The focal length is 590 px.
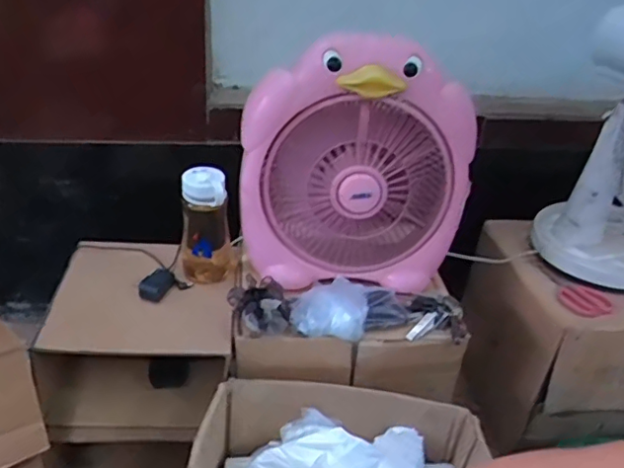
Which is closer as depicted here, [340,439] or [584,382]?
[340,439]

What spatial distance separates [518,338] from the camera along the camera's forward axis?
946 millimetres

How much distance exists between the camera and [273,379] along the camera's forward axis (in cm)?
79.0

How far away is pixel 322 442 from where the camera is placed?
30.24 inches

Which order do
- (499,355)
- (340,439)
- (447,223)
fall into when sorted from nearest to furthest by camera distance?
1. (340,439)
2. (447,223)
3. (499,355)

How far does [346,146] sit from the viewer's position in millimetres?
810

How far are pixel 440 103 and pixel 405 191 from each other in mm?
130

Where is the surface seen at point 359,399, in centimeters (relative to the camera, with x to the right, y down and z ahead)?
(6.3, 21.8, 77.5)

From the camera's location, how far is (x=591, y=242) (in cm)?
91.3

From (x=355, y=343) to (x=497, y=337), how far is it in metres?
0.33

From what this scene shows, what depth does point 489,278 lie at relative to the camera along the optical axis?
1025mm

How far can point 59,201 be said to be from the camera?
102.8 cm

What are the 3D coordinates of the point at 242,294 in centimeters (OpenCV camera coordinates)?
(-9.2, 8.1, 77.9)

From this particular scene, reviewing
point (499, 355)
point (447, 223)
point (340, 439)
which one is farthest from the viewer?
point (499, 355)

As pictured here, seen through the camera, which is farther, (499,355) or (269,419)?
(499,355)

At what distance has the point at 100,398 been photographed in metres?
0.86

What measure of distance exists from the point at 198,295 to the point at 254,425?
20.2 cm

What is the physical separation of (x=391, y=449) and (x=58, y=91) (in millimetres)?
1257

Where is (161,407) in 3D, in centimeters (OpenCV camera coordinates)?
(-22.2, 25.5, 86.4)

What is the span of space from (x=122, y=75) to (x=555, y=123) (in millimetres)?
1005

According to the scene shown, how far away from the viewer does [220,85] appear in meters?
1.04

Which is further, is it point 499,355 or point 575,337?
point 499,355

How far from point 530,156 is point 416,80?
383mm
